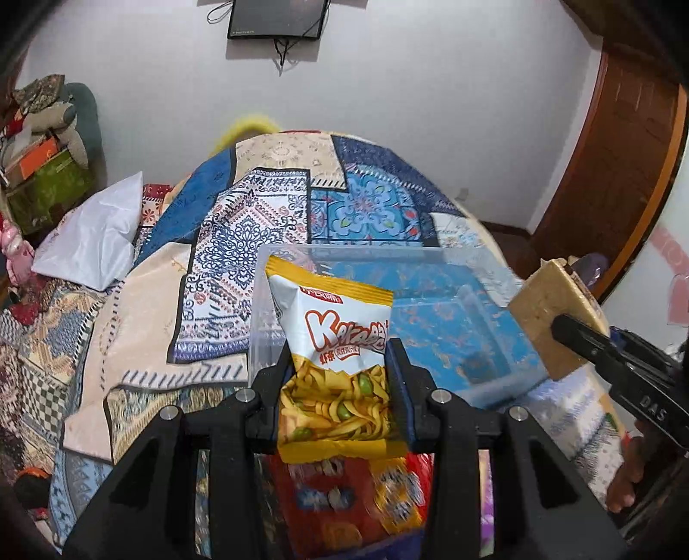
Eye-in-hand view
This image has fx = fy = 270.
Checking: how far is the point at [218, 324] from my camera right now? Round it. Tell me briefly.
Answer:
It's 26 cm away.
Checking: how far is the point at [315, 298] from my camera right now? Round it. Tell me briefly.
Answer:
It's 10 cm away.
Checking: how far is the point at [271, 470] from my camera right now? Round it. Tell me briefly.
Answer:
It's 14 cm away.
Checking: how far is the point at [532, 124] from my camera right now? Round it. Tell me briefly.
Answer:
It's 117 cm away.
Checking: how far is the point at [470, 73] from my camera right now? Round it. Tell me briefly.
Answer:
It's 95 cm away.
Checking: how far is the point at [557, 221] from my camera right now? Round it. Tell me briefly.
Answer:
It's 152 cm away.
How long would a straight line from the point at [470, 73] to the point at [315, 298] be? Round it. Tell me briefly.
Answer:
They're about 153 cm apart.
